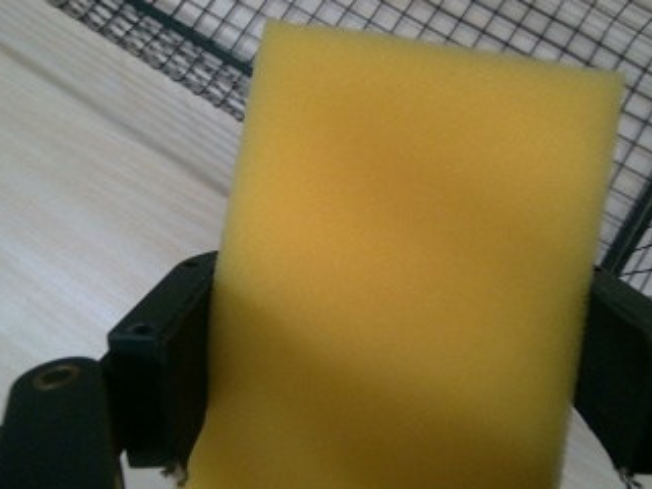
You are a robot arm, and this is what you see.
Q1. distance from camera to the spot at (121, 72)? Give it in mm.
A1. 231mm

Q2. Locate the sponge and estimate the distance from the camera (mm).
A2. (418, 276), 76mm

